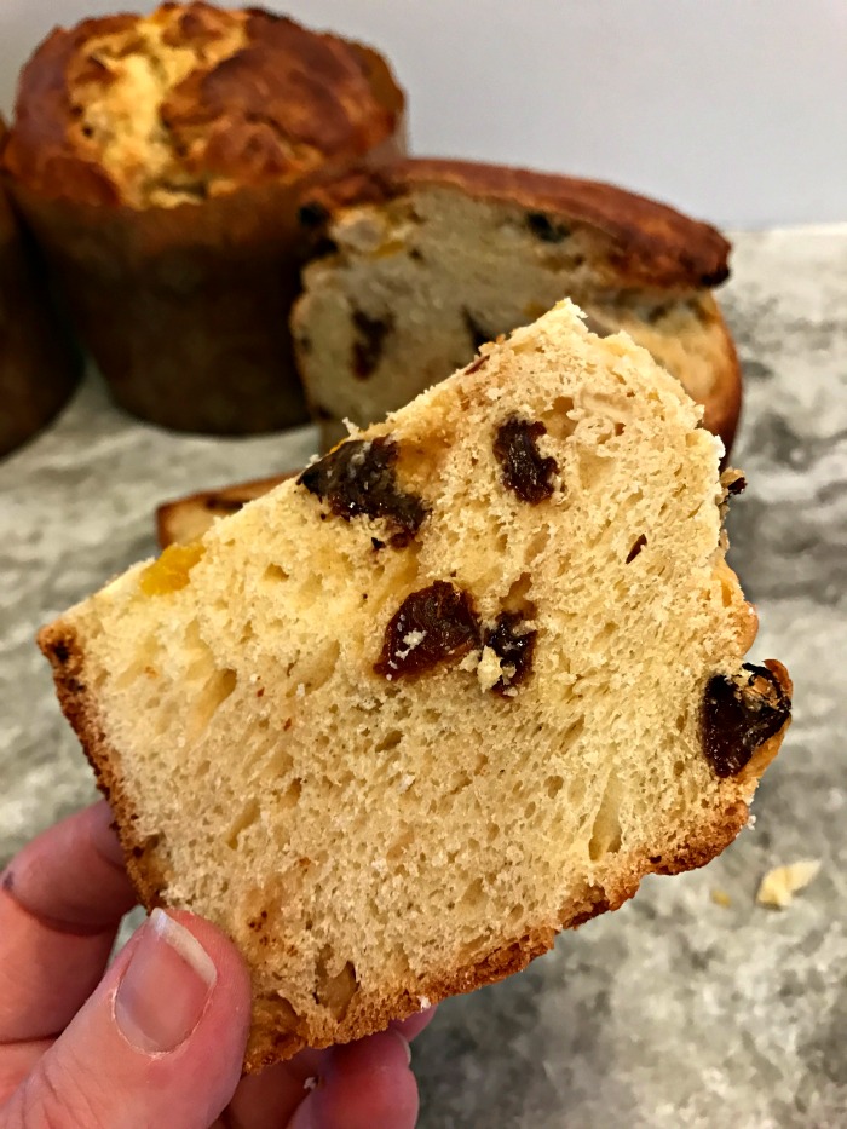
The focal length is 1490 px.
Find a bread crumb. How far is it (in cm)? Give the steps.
Position in the image: (787, 882)
Endpoints: (758, 902), (819, 860)
Span in pixels = √((819 − 758)² + (902 − 860)²) = 74 px
Actual span ≈ 1.4 cm
Depth = focal length × actual span / span in pixels = 1490 × 1.4 / 74 = 28.2 cm
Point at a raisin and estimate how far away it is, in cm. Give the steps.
Position in the image: (366, 487)
Endpoints: (321, 459), (421, 522)
Span in pixels = √((421 − 321)² + (522 − 459)²) = 118 px
Actual span ≈ 1.5 cm
Depth = focal length × actual span / span in pixels = 1490 × 1.5 / 118 = 18.9 cm
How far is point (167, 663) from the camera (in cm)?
20.3
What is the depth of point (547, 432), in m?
0.186
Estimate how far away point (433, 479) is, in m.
0.190
